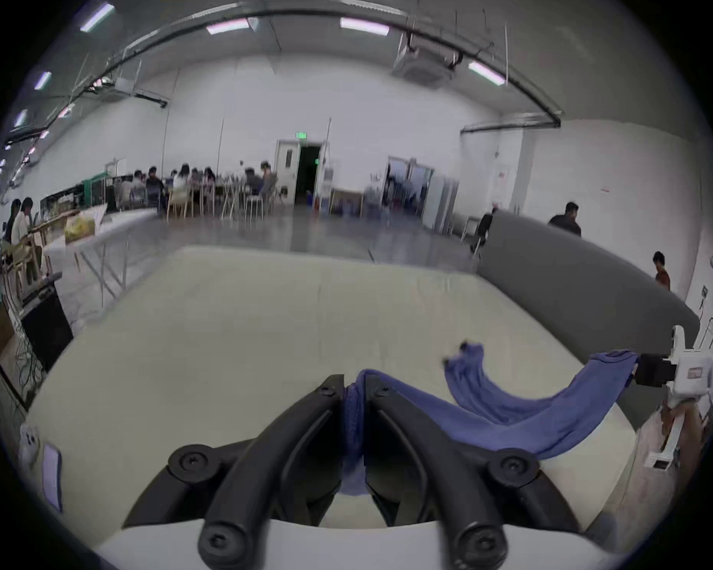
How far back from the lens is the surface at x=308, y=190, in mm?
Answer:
6826 millimetres
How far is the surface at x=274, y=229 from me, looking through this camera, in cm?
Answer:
371.9 centimetres
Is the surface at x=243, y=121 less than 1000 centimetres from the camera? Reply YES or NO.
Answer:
YES
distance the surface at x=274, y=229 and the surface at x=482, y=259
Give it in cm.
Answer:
344.3 centimetres
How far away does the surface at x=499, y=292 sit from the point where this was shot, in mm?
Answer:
1172 millimetres
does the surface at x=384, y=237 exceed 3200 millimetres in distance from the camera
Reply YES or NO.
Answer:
YES
